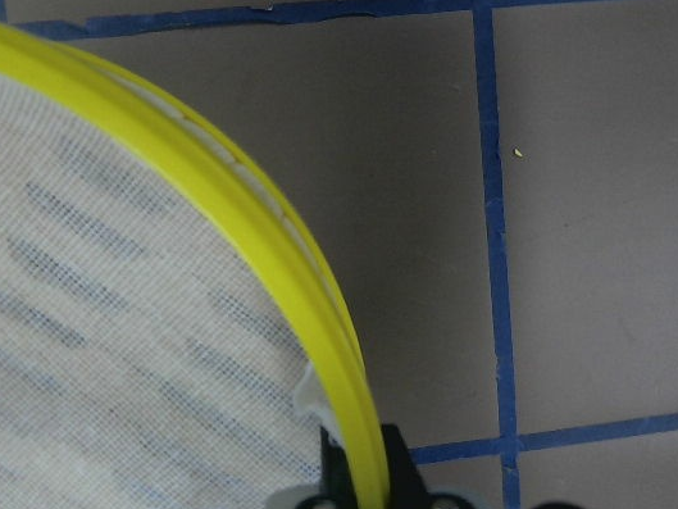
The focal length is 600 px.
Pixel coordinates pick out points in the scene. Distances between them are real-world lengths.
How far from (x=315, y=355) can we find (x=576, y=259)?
0.25 meters

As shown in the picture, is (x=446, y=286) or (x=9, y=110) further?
(x=446, y=286)

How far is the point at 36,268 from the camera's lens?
14.6 cm

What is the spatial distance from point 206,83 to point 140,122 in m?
0.20

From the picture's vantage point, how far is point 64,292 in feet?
0.49

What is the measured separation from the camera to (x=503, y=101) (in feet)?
1.00

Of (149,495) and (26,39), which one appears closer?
(26,39)

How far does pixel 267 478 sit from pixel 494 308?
19.2 cm

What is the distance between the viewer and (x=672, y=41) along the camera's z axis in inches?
12.27

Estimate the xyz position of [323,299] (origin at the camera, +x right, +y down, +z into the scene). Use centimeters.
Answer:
(-0.3, 0.9, 11.4)

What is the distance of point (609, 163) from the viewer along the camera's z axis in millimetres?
317

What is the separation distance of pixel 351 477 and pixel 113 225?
0.261 feet

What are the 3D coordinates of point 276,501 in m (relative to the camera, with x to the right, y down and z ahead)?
(-0.017, 0.066, 0.159)

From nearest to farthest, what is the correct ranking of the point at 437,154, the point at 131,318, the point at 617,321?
the point at 131,318 < the point at 437,154 < the point at 617,321

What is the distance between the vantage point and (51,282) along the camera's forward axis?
0.484ft

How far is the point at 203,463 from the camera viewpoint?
0.529ft

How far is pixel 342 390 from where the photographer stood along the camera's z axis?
0.12 meters

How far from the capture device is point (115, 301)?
0.15 meters

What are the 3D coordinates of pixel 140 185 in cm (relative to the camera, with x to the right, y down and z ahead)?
(-4.6, -1.6, 13.6)

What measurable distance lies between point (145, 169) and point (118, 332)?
4.5cm

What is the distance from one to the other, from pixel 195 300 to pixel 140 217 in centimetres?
2.4

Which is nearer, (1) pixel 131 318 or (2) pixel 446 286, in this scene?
(1) pixel 131 318

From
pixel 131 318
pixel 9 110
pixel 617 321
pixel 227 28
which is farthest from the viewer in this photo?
pixel 617 321
